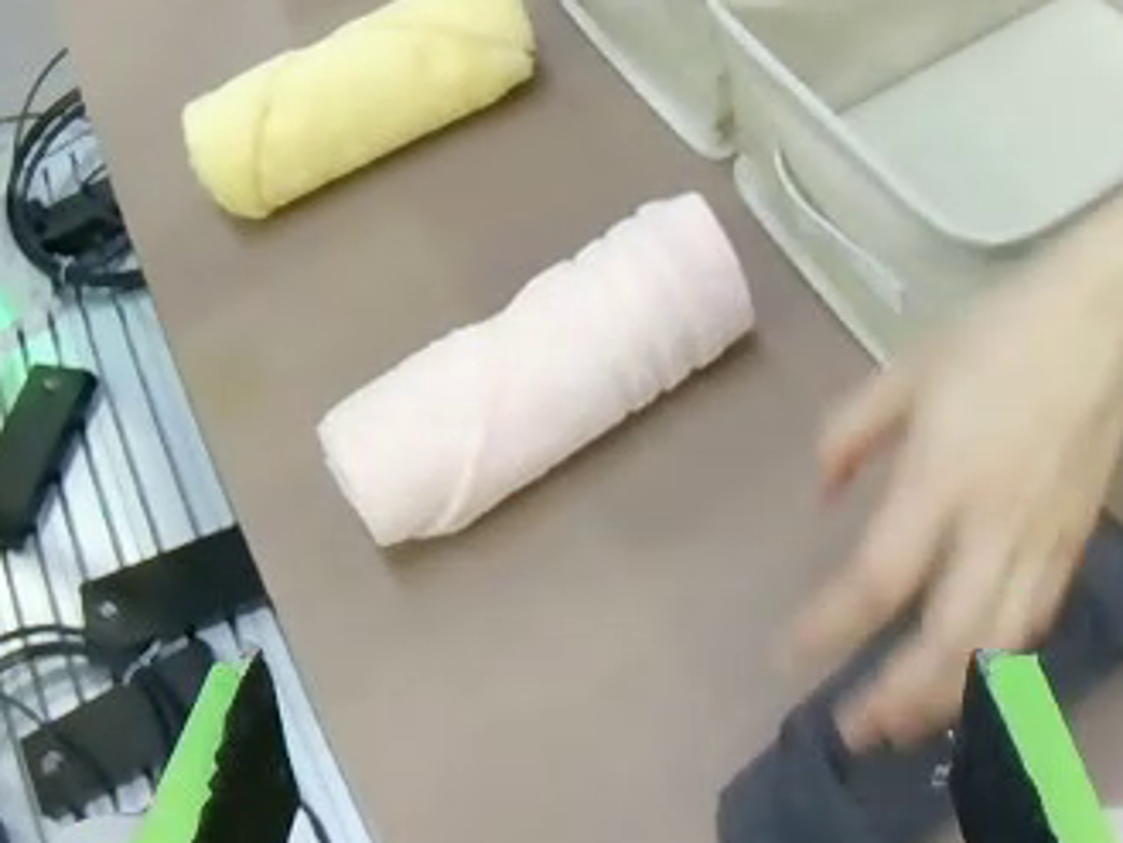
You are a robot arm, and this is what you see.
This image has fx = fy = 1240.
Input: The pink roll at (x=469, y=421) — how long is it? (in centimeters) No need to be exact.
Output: Probably 21 centimeters.
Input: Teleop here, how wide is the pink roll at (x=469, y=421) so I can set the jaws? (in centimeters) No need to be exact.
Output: Around 7 centimeters, I'd say.
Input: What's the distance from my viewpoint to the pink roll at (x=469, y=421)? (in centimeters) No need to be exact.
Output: 56 centimeters from the camera.
